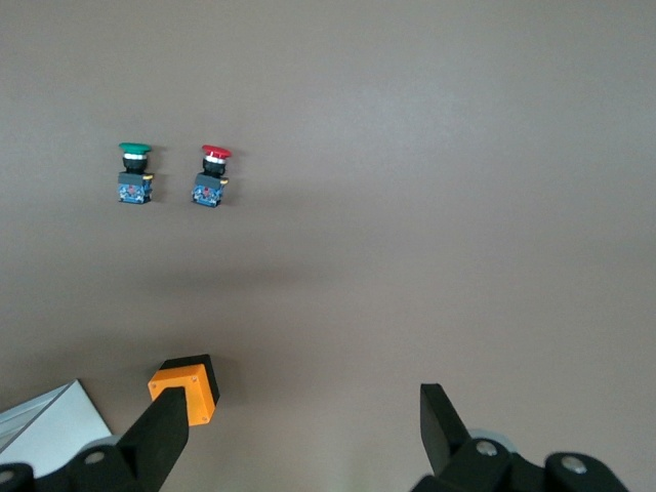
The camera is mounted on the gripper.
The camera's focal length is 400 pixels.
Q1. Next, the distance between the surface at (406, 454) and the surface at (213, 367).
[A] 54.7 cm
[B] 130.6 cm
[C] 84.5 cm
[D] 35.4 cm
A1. D

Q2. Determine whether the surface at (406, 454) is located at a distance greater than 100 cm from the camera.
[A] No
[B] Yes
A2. A

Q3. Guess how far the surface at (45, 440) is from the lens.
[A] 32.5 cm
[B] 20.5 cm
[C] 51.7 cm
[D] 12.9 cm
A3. C

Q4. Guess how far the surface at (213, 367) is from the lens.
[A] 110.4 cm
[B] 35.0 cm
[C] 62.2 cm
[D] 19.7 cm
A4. C

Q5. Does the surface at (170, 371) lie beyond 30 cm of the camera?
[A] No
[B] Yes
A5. B

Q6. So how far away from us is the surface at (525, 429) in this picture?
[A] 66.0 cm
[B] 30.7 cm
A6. A

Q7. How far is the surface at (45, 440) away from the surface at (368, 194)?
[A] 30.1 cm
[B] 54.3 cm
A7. B

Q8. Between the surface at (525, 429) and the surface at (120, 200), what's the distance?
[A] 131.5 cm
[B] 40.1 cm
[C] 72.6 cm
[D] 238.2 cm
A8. C

